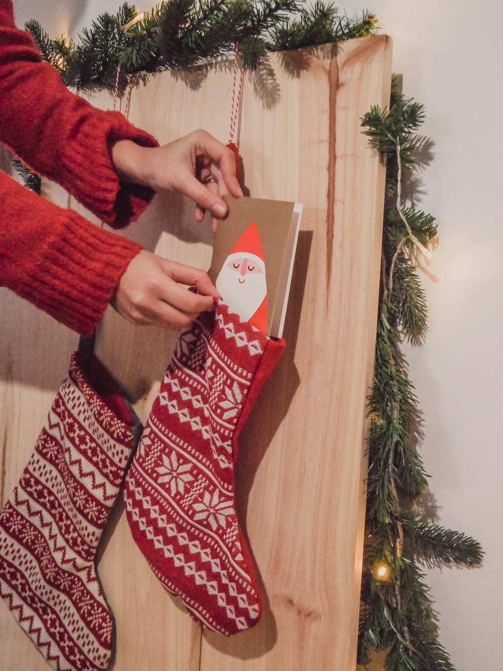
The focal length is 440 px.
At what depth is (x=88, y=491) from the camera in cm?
74

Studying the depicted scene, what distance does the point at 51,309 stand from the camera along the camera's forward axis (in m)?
0.58

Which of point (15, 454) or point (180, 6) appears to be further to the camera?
point (15, 454)

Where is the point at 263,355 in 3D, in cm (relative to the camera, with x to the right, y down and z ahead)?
(2, 3, 59)

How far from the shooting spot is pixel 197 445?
66cm

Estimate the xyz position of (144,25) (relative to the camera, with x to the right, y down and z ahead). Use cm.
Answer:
(-18, -52, 74)

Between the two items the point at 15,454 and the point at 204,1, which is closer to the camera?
the point at 204,1

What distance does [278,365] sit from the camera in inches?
27.3

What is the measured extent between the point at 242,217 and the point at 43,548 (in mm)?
687

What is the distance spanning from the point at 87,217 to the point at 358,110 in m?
0.56

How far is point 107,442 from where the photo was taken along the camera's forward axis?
0.73 m

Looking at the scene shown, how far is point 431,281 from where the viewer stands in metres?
0.68

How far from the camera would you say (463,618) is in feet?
2.23

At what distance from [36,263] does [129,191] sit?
26cm

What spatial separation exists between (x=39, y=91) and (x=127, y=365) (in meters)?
0.47

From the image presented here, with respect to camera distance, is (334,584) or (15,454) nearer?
(334,584)

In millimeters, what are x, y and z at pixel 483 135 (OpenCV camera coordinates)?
(335, -290, 636)

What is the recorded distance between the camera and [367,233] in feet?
2.10

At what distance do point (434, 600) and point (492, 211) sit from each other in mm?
608

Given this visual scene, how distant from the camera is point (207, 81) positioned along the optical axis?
2.50ft

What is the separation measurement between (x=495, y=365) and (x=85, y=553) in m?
0.74
